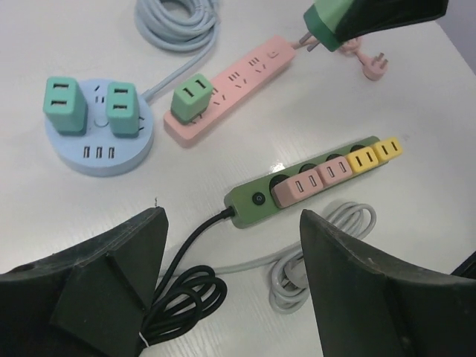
Query: If this photo is mirrored horizontally, which side of the pink power strip will the green plug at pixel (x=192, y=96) be on, left or right?
[A] left
[B] right
Result: [B] right
Query: If the green plug and the pink power strip swapped places, which one would move rightward in the picture, the green plug or the pink power strip?
[A] the pink power strip
[B] the green plug
Result: [B] the green plug
